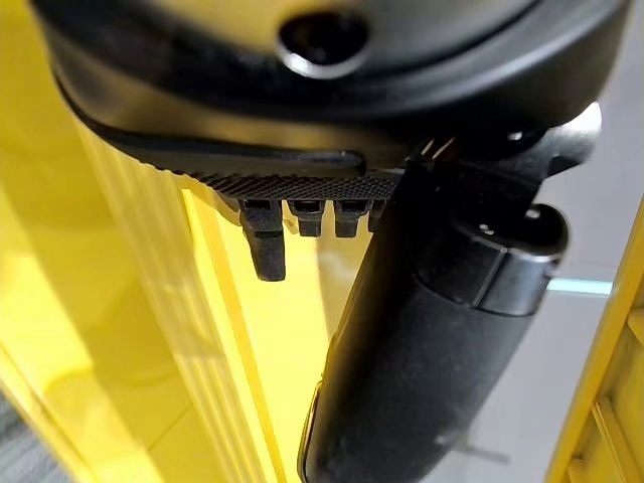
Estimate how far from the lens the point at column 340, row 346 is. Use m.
0.079 metres

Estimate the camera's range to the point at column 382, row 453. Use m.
0.082 metres

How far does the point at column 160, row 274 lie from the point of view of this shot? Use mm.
154 millimetres

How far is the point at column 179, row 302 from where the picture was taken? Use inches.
6.0 inches

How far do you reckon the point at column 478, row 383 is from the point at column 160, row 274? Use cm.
14.9 centimetres

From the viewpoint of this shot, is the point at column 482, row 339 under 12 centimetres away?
yes

